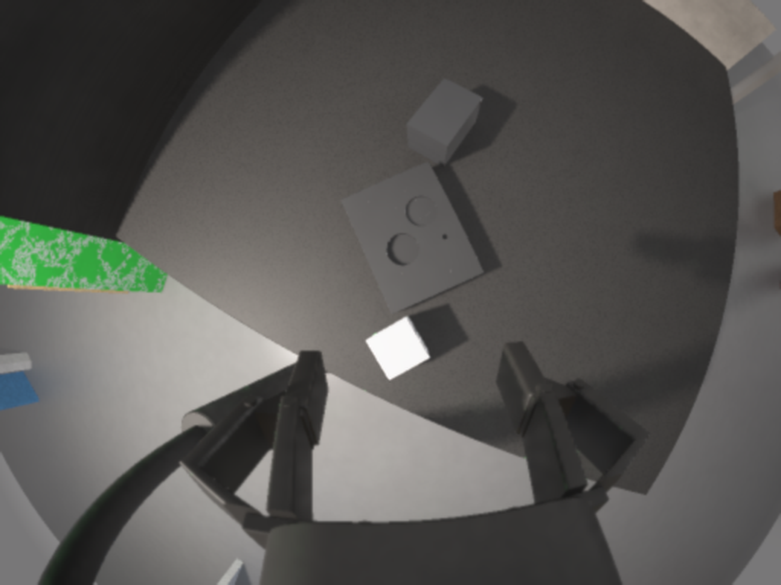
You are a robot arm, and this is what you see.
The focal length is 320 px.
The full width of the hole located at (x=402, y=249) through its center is 1.7 in.
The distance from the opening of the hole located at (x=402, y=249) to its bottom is 0.3 in.
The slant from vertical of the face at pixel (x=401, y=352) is 90 deg.
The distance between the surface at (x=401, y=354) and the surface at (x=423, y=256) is 4.9 in.
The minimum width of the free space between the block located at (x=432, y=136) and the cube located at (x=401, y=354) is 8.6 in.
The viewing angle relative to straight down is 5 deg.
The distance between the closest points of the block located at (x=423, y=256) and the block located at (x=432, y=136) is 0.7 in.
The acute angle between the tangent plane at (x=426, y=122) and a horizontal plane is 1 deg.
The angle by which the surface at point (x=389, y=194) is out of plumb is 90 deg.
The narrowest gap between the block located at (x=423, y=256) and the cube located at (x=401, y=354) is 0.4 in.
